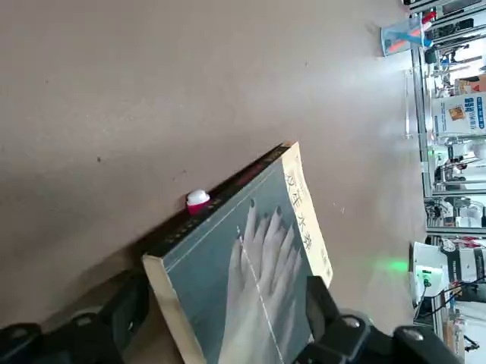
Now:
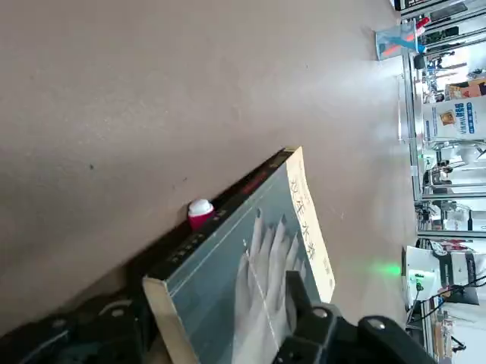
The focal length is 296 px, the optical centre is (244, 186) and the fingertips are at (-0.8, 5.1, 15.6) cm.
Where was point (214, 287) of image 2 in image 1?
[207, 267]
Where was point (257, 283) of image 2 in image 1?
[251, 267]
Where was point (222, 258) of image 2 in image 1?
[216, 242]
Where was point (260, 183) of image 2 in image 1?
[255, 176]
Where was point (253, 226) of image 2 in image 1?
[247, 215]
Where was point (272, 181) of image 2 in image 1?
[267, 174]
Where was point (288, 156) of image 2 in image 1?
[284, 151]
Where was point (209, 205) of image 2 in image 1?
[205, 195]
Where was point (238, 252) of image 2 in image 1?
[231, 238]
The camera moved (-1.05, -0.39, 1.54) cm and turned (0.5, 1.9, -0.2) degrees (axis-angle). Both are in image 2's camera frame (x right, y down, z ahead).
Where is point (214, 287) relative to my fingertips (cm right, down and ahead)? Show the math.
In image 1: (207, 267)
Lens distortion: small
Without the rotation = (207, 267) rotated by (-0.5, -1.9, 0.2) degrees = (197, 270)
Shift in x = 197 - 214 = -17 px
Pixels from centre = 197 - 244 = -47 px
Depth = (focal length * move right - pixels from centre * move ahead) / shift = (296 * (-1.05) - (-47) * 1.54) / (-17) = (-310.8 - (-72.38)) / (-17) = -238.42 / (-17) = 14.0 cm
Right of the camera = (x - centre x) * depth / focal length = (214 - 244) * 14.0 / 296 = -1.4 cm
Down from the camera = (y - centre y) * depth / focal length = (287 - 186) * 14.0 / 296 = 4.8 cm
From the fingertips = (right, down, depth) - fingertips = (-1.4, 4.8, 14.0) - (-0.8, 5.1, 15.6) = (-0.6, -0.3, -1.6) cm
Would the fingertips close on that exact spot? yes
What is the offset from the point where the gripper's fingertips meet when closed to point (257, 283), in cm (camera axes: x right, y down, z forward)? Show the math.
In image 1: (251, 267)
Lens distortion: small
Without the rotation = (251, 267) rotated by (-0.5, -1.9, 0.2) degrees = (241, 270)
Shift in x = 241 - 257 = -16 px
Pixels from centre = 241 - 244 = -3 px
Depth = (focal length * move right - pixels from centre * move ahead) / shift = (296 * (-1.05) - (-3) * 1.54) / (-16) = (-310.8 - (-4.62)) / (-16) = -306.18 / (-16) = 19.1 cm
Right of the camera = (x - centre x) * depth / focal length = (257 - 244) * 19.1 / 296 = 0.8 cm
Down from the camera = (y - centre y) * depth / focal length = (283 - 186) * 19.1 / 296 = 6.3 cm
From the fingertips = (right, down, depth) - fingertips = (0.8, 6.3, 19.1) - (-0.8, 5.1, 15.6) = (1.6, 1.2, 3.5) cm
Would the fingertips close on that exact spot? no
